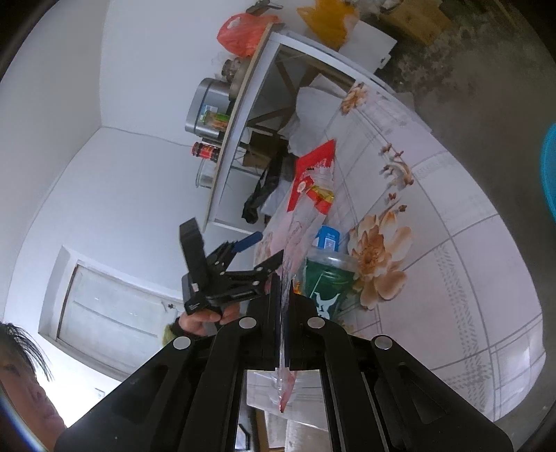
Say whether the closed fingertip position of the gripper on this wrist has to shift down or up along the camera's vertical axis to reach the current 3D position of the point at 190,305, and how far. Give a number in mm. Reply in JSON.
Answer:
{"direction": "down", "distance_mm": 64}

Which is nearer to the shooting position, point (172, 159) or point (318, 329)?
point (318, 329)

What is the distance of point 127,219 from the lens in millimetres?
1589

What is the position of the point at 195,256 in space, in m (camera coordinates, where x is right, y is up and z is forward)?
(-0.108, -0.032, 0.245)

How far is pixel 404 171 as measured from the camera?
204 mm

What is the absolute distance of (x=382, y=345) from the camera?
0.205 feet

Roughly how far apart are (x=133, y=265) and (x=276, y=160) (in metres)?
1.42

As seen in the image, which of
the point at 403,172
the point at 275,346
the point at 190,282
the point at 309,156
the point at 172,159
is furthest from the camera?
the point at 172,159

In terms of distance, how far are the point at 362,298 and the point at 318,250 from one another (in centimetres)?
7.4

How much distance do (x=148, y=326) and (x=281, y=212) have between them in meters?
1.60

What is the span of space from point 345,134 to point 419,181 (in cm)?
22.2

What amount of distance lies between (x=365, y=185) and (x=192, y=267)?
24.9 centimetres

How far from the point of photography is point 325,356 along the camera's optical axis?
0.06 m

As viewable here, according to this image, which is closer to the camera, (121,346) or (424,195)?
(424,195)

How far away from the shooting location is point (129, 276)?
4.581 feet

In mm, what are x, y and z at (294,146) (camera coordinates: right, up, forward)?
(58, 474, 1154)

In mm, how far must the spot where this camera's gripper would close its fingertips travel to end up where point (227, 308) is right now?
216

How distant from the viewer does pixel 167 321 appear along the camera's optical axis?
1486mm

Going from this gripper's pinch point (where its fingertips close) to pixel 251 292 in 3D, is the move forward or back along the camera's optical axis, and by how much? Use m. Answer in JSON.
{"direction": "forward", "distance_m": 0.127}

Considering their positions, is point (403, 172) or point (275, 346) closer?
point (275, 346)

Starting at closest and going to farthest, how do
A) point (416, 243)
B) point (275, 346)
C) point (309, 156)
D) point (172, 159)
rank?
point (275, 346), point (416, 243), point (309, 156), point (172, 159)

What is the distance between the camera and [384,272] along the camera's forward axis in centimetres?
19.8

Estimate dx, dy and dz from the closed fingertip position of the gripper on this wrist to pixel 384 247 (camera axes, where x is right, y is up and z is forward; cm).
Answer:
(10.5, 1.8, 7.8)

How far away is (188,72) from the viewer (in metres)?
1.48

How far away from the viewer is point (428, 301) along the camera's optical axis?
138mm

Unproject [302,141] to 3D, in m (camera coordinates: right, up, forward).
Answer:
(0.106, 0.511, 1.165)

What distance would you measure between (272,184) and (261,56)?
0.72m
